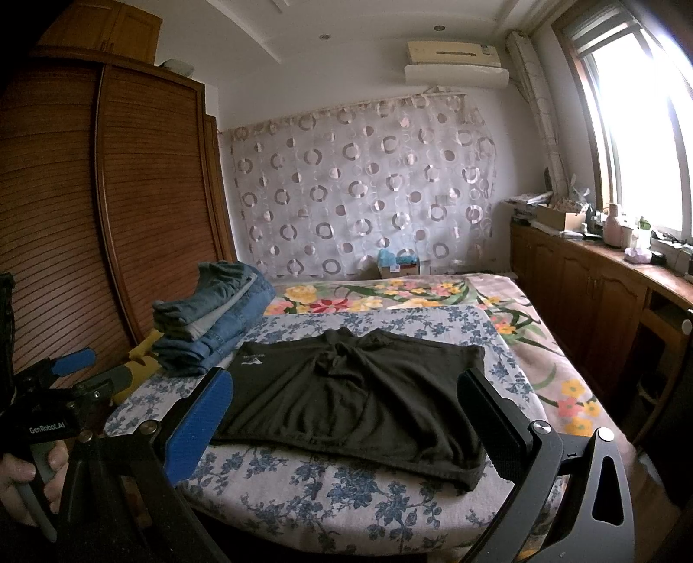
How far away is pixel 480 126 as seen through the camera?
5.153 ft

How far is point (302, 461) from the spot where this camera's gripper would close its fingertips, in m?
0.137

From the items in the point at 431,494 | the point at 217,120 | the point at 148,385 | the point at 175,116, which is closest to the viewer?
the point at 431,494

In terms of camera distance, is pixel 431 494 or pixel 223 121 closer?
pixel 431 494

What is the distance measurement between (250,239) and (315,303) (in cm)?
130.7

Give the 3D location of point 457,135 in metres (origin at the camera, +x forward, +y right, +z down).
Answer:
(1.640, 0.843, -1.219)

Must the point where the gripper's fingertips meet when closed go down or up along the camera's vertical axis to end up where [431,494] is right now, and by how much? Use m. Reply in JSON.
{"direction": "down", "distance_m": 0.114}

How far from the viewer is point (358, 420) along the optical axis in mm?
252

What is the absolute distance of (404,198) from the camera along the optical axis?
75.40 inches

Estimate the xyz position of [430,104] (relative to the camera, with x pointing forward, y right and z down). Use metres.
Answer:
(1.594, 0.643, -1.465)

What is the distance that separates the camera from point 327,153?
6.131ft

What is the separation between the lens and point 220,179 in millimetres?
1956

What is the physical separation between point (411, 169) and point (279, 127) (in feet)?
3.672

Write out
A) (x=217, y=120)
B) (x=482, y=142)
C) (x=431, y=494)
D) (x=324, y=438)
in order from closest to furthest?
(x=431, y=494)
(x=324, y=438)
(x=482, y=142)
(x=217, y=120)

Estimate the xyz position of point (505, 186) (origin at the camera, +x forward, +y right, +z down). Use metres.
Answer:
(1.697, 1.241, -0.857)

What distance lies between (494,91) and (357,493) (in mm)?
2491

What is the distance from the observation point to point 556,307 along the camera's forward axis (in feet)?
4.094

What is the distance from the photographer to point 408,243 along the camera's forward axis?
203.6cm

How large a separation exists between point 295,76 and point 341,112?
57.9 cm

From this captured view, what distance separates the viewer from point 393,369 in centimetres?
31.7

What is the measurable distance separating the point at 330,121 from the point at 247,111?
77.4 cm

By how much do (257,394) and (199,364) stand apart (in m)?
0.134

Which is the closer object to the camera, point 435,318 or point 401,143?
point 435,318

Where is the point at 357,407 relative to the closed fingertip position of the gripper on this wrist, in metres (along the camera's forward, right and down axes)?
(0.142, 0.011, 0.082)

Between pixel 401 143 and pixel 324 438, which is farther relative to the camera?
pixel 401 143

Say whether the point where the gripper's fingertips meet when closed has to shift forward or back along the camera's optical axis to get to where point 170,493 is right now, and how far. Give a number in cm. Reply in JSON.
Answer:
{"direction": "back", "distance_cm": 9.0}

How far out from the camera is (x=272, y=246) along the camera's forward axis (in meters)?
2.217
